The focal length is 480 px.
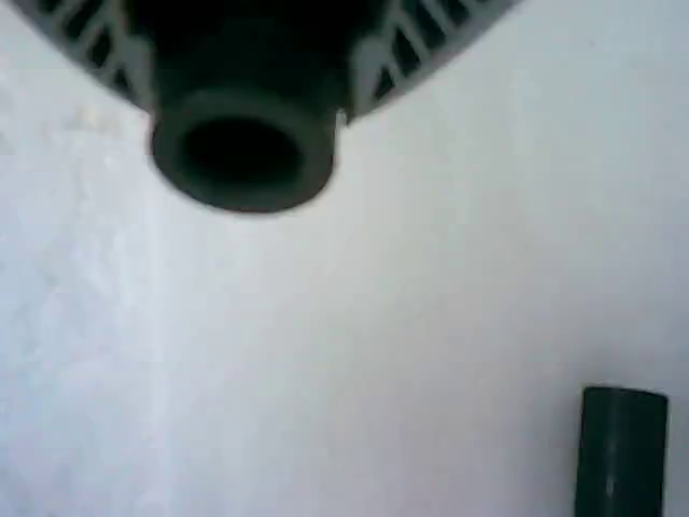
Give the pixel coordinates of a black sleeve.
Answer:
[241,151]

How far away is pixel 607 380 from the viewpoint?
0.22 meters
